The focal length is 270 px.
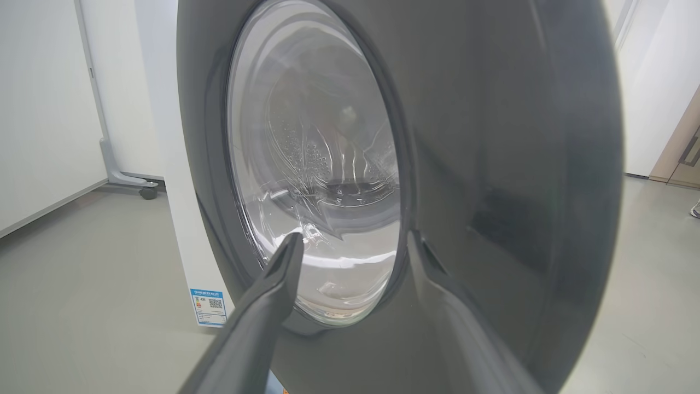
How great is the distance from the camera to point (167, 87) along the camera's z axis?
0.37m

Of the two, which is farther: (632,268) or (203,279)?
(632,268)

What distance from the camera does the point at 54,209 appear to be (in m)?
0.87

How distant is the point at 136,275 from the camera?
73.1 centimetres

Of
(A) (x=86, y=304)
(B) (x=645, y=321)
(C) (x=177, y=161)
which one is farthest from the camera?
(B) (x=645, y=321)

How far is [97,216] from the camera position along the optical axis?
0.95 metres

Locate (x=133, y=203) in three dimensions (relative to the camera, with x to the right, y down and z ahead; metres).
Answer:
(-0.887, -0.039, 1.063)

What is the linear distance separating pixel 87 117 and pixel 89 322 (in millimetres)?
796

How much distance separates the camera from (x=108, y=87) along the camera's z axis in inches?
37.12

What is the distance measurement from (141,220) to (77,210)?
0.27 meters

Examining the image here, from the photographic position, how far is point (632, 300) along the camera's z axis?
91.2cm

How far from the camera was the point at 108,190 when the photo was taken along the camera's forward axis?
111.3 cm

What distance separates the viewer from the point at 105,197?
108.1 centimetres

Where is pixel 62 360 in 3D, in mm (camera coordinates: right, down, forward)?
(-579, 295, 499)

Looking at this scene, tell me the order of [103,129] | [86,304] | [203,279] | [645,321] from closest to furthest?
[203,279], [86,304], [645,321], [103,129]

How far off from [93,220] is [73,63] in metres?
0.55

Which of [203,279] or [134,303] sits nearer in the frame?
[203,279]

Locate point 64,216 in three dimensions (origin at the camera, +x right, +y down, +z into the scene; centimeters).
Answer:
(-105.0, 1.0, 92.8)

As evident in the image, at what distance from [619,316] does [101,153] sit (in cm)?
196.4

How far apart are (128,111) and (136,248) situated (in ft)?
1.81

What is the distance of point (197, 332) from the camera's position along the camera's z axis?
0.60 meters

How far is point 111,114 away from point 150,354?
37.59 inches

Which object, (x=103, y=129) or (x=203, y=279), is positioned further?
(x=103, y=129)
